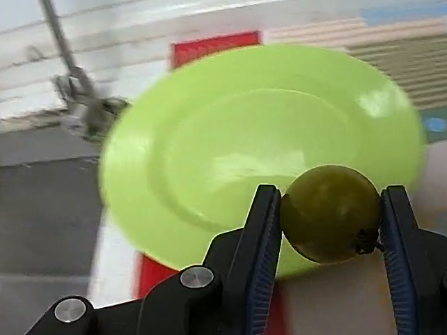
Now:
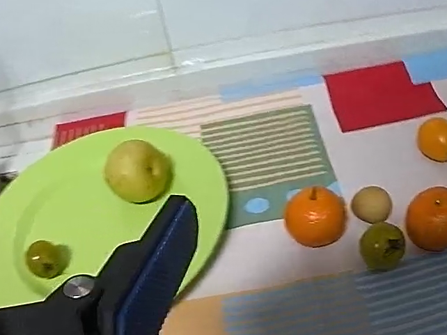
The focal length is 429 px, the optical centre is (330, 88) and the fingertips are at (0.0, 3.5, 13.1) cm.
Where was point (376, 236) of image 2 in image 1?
out of view
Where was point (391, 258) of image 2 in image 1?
out of view
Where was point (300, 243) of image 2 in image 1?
out of view
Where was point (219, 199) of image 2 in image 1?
[410, 115]
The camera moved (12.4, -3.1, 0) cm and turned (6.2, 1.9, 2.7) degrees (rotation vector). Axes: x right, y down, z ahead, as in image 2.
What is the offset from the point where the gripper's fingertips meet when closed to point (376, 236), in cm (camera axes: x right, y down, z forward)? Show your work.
In image 1: out of view, so can't triangulate
Depth ~ 24.7 cm
Right of the camera ~ 2.8 cm
Down from the camera ~ 8.9 cm
From the fingertips = (right, down, depth) - fingertips = (2.8, 8.9, 24.7) - (0.0, 3.5, 13.1) = (2.8, 5.4, 11.6) cm
Between the fingers? no
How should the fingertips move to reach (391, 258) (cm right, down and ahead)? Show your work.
In image 1: out of view, so can't triangulate
Depth ~ 24.2 cm
Right of the camera ~ 3.7 cm
Down from the camera ~ 10.2 cm
From the fingertips = (right, down, depth) - fingertips = (3.7, 10.2, 24.2) - (0.0, 3.5, 13.1) = (3.7, 6.7, 11.1) cm
Between the fingers? no
